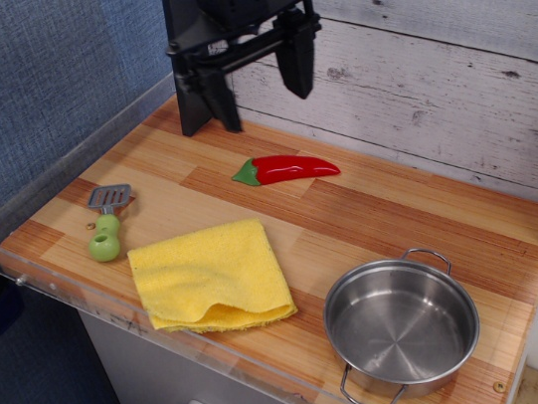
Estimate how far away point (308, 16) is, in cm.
38.8
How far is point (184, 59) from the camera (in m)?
0.358
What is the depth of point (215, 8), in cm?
35.5
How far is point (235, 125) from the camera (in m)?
0.390
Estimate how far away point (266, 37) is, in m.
0.380
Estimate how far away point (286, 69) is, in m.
0.412
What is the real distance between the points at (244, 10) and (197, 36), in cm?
3.2
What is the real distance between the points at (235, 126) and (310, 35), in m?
0.075
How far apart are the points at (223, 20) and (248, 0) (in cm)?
1.8
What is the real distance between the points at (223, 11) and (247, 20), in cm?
1.6
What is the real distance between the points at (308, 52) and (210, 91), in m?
0.071
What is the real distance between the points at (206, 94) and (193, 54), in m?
0.025
